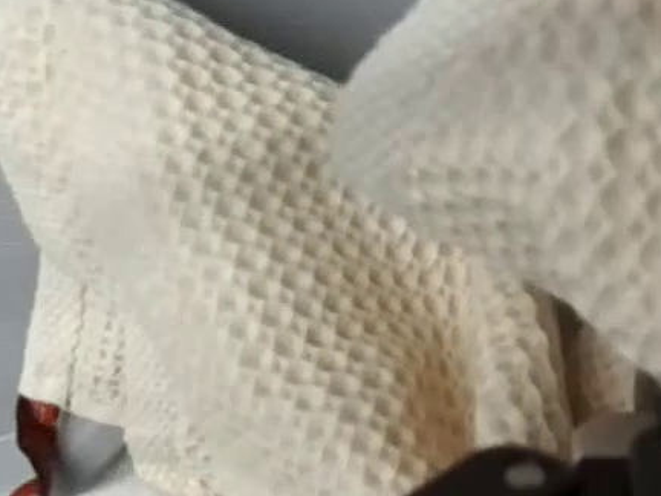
[request] I need the actual distance from the small red tag located at (43,460) to pixel (16,394), not the on-screen one. Report lengths in cm. Digits only.
[reply] 2.0
[request] How much distance separates the camera from the small red tag located at (43,460) (cm)? Digits only.
[reply] 33.3
[request] Depth of pixel (22,241) from the viewer (cm)? Digits only.
[reply] 31.4
